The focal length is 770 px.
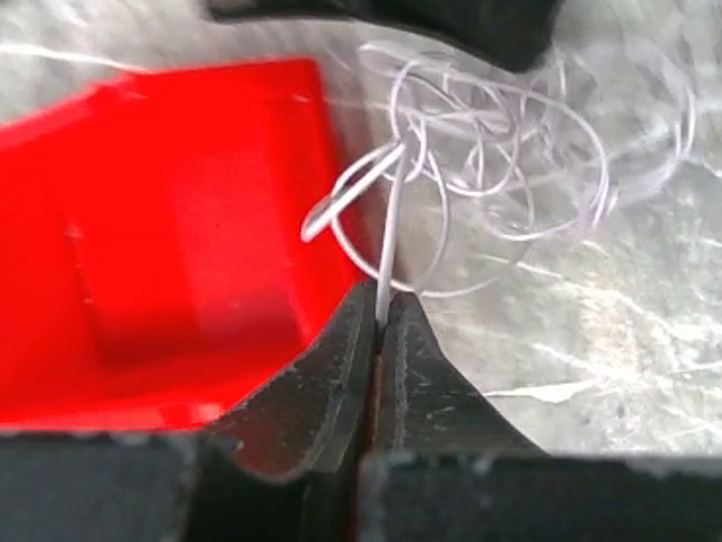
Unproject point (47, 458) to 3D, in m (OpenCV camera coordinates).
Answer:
(-0.014, 0.008, 0.036)

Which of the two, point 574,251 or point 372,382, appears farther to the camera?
point 574,251

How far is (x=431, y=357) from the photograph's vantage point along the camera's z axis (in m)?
0.108

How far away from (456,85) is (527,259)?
72mm

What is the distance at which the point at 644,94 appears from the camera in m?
0.260

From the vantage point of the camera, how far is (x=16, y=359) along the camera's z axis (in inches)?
13.92

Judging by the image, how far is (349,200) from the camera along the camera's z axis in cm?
29.8

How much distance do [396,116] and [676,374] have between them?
0.473 feet

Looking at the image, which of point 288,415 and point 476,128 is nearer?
point 288,415

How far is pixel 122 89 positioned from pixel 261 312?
0.397 ft

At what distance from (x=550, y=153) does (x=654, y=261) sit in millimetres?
54

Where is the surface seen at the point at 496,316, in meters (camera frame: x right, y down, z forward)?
(0.053, 0.018, 0.300)

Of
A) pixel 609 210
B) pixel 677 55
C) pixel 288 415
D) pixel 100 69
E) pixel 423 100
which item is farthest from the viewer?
pixel 100 69

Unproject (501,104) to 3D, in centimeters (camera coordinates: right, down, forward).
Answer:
(5.3, -6.3, 28.3)

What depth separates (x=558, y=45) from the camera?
270 mm

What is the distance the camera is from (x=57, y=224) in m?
0.380

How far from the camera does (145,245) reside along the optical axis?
368 mm

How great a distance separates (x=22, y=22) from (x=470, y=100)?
23.6cm

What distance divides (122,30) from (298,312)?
16.9cm

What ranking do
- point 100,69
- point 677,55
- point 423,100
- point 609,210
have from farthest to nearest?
point 100,69, point 423,100, point 609,210, point 677,55

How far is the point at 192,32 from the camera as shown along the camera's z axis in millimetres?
339

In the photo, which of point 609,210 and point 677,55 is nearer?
point 677,55

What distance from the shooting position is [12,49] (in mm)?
388
